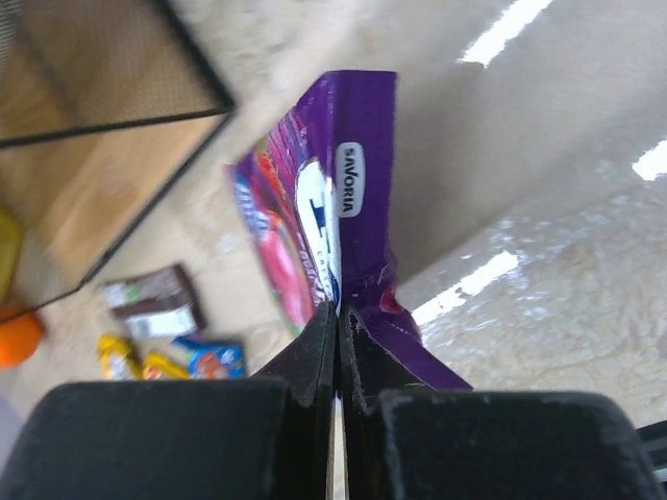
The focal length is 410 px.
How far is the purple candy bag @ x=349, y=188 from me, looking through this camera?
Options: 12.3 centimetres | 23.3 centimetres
12.3 centimetres
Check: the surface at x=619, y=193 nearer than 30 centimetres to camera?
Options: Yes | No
Yes
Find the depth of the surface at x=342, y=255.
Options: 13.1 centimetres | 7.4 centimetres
13.1 centimetres
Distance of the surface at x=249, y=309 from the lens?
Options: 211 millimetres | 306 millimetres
306 millimetres
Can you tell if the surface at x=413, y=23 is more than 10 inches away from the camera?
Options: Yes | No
No
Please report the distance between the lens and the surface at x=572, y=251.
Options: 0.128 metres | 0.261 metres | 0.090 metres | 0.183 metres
0.183 metres
